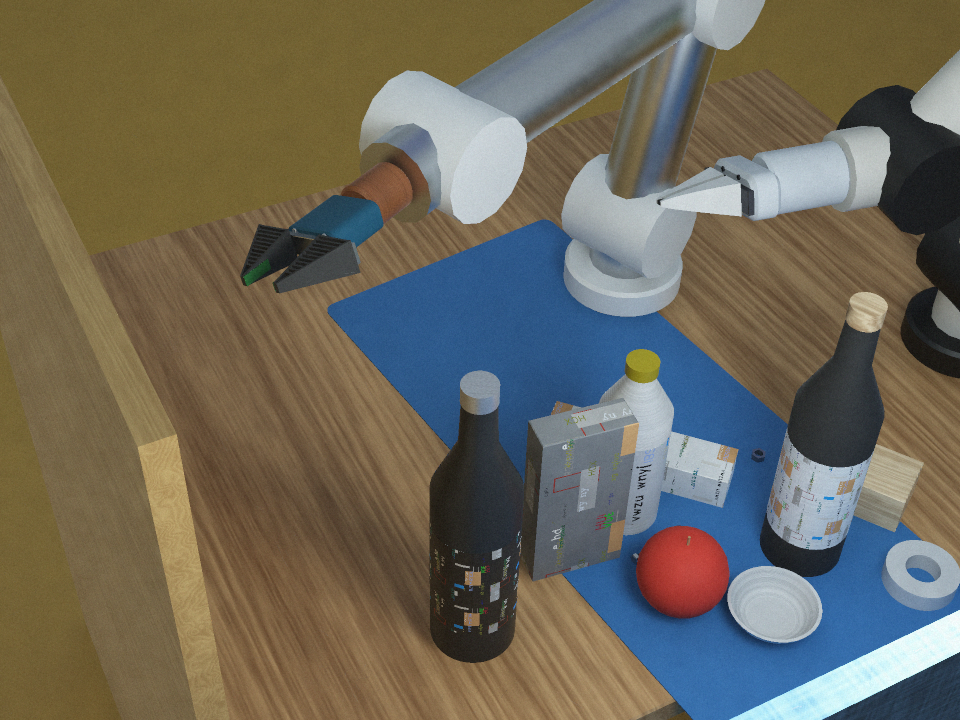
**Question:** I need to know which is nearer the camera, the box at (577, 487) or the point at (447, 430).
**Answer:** the box at (577, 487)

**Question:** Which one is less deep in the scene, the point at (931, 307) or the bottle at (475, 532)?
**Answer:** the bottle at (475, 532)

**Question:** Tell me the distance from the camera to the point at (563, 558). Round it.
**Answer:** about 4 ft

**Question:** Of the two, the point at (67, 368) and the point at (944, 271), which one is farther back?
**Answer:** the point at (944, 271)

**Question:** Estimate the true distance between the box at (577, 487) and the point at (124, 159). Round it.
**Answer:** about 6 ft

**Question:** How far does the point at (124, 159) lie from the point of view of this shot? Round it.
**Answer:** about 9 ft

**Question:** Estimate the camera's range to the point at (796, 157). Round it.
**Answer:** about 4 ft

